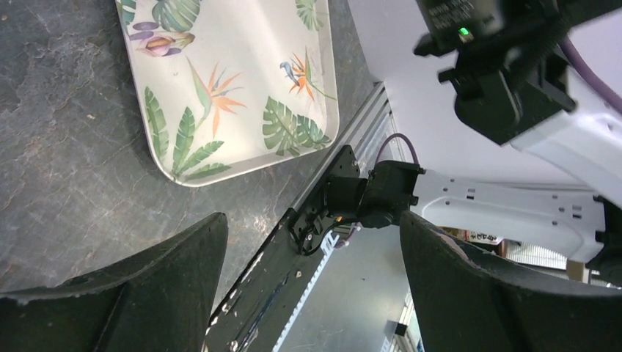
<question>How far off is the spot at pixel [111, 106] from whoever took this picture? Reply in plain English.</question>
<answer>Roughly 257 mm.</answer>
<question>How far off is the spot at pixel [441, 97] from whoever took this picture? Reply in plain English.</question>
<answer>Roughly 649 mm.</answer>
<question>How far off is the spot at pixel [16, 259] from whoever took this picture? Reply in plain English.</question>
<answer>Roughly 213 mm.</answer>
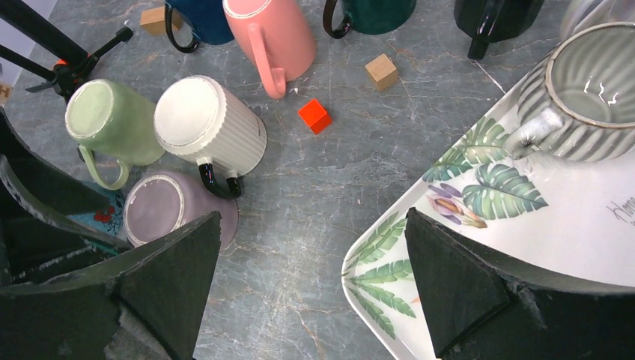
<question>How far off is the spot at pixel [535, 298] from whoever took this picture? Reply in plain English.</question>
<answer>Roughly 62 mm.</answer>
<question>How far off is the spot at pixel [150, 58] from whoever took this picture? Reply in plain English.</question>
<answer>Roughly 480 mm.</answer>
<question>How far off is the spot at pixel [272, 209] from whoever took this picture? Reply in plain English.</question>
<answer>Roughly 372 mm.</answer>
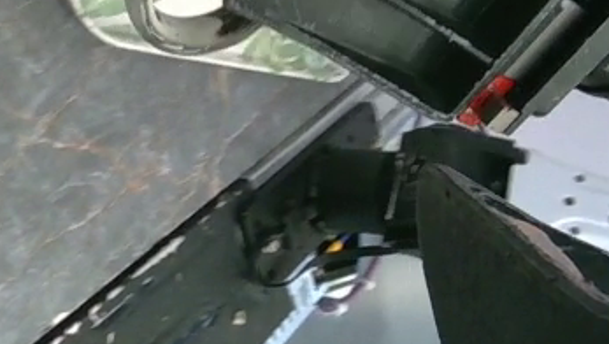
<question>How far off is the spot at pixel [288, 155] from whoever took this picture? Reply in plain English.</question>
<answer>Roughly 573 mm.</answer>
<question>How far off is the spot at pixel [606, 64] from whoever took this picture? Reply in plain English.</question>
<answer>Roughly 244 mm.</answer>
<question>How far off is the spot at pixel [281, 60] from whoever took this picture? Reply in plain English.</question>
<answer>Roughly 553 mm.</answer>
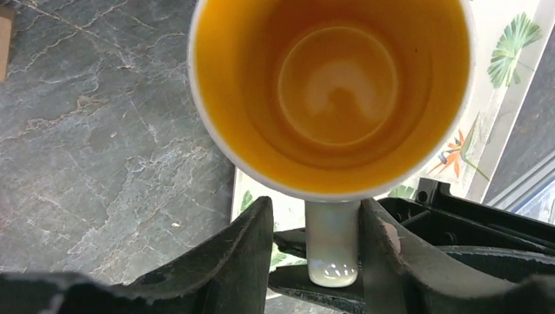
<question>How far off is the spot at pixel [193, 263] from whoever took this picture? Reply in plain English.</question>
<answer>Roughly 86 mm.</answer>
<question>How far off is the spot at pixel [104, 294] from whoever took this picture? Reply in plain English.</question>
<answer>Roughly 40 mm.</answer>
<question>How far off is the spot at pixel [261, 42] from whoever took this picture? Reply in plain English.</question>
<answer>Roughly 150 mm.</answer>
